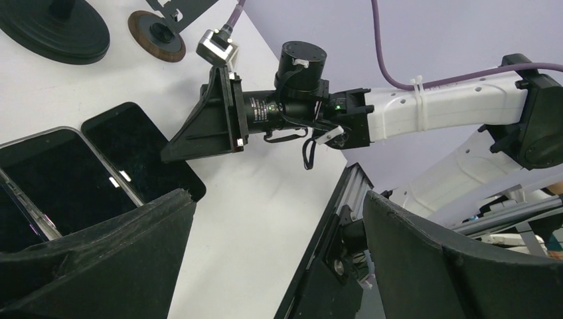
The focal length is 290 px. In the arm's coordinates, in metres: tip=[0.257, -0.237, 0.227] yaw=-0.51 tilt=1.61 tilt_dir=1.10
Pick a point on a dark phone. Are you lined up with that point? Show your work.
Dark phone: pixel (20, 236)
Going straight down, the gripper lands at: (112, 288)
Gap right in the image: about -0.084 m
Gap up in the image: about 0.019 m
Image right, in the arm's axes = (cos(yaw), sin(yaw)) = (cos(-0.51), sin(-0.51)) = (0.873, -0.488)
Image up, in the arm's axes = (-sin(yaw), cos(yaw)) = (0.488, 0.873)
Move = gap right * image right + gap up * image up = -0.084 * (0.873, -0.488) + 0.019 * (0.488, 0.873) = (-0.064, 0.058) m
Target = tip + move = (0.257, -0.237) + (-0.064, 0.058) = (0.193, -0.179) m
Length of the move = sqrt((-0.064)^2 + 0.058^2) = 0.086 m
Lined up (within 0.02 m)? 0.086 >= 0.02, so no
